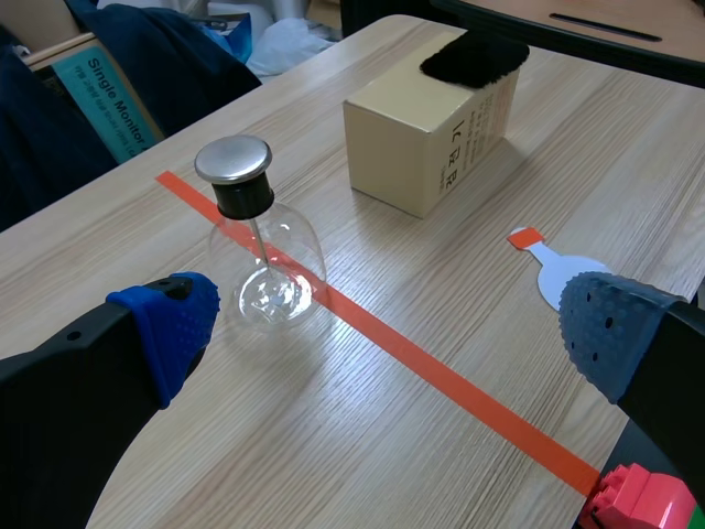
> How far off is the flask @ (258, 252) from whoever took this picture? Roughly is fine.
32cm.
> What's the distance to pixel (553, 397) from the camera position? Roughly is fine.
32cm.
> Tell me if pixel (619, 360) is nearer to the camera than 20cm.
Yes.
